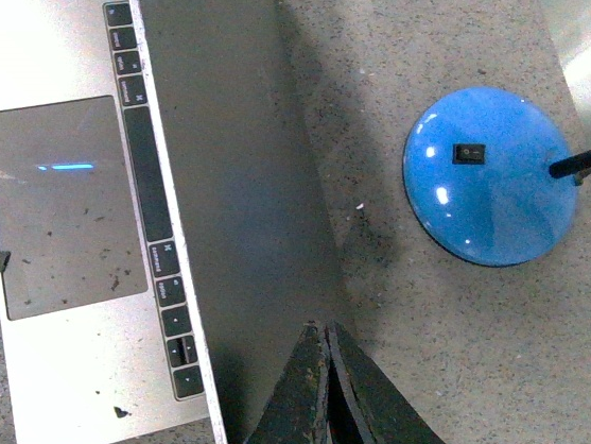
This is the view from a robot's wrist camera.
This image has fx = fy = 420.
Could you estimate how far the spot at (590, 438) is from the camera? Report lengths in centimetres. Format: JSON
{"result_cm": 30.7}
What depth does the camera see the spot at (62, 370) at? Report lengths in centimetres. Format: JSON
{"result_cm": 24.6}
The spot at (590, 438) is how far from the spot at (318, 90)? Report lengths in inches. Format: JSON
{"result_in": 12.8}
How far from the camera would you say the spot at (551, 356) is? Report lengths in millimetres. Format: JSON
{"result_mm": 315}
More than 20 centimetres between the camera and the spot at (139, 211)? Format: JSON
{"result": true}
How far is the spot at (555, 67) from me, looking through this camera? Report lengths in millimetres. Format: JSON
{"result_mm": 374}
